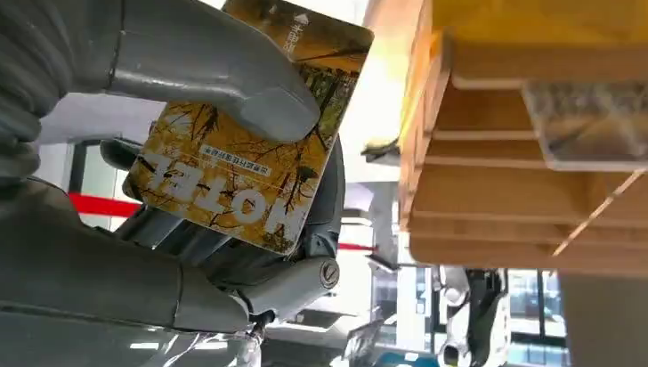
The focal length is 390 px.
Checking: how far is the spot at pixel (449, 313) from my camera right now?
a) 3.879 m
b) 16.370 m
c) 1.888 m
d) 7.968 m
c)
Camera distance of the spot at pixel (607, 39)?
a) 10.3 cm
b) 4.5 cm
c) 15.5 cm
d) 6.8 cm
c)
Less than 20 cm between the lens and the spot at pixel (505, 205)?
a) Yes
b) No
b)
